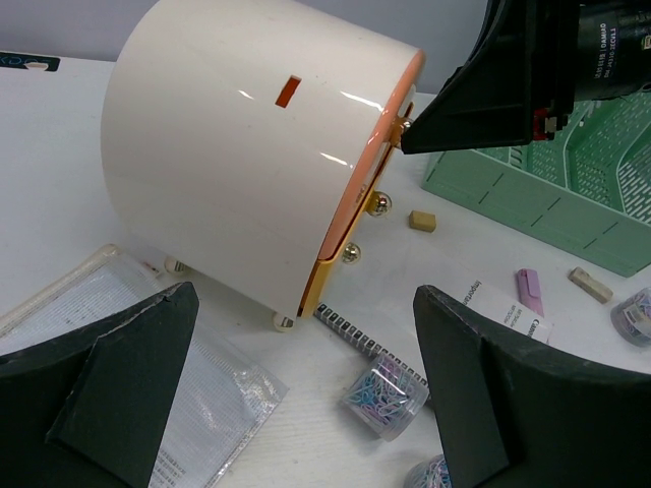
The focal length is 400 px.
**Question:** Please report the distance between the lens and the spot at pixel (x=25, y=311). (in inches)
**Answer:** 14.1

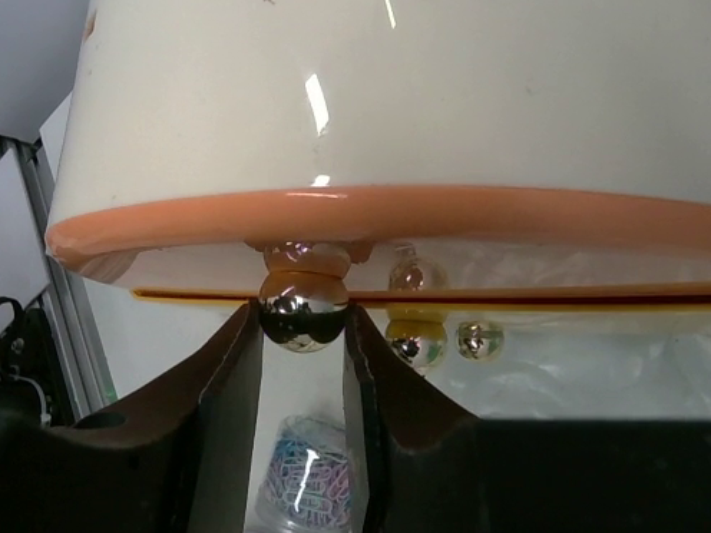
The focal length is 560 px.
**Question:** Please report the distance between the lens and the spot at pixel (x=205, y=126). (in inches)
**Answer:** 4.1

